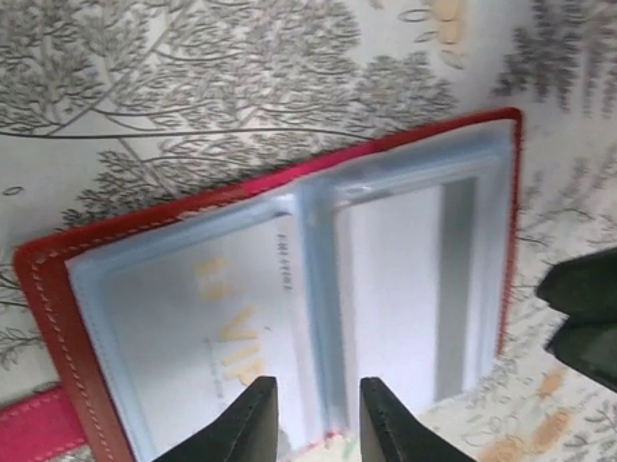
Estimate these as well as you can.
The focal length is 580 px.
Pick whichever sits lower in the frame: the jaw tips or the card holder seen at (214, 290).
The jaw tips
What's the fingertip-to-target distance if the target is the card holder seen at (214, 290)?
About 3.8 centimeters
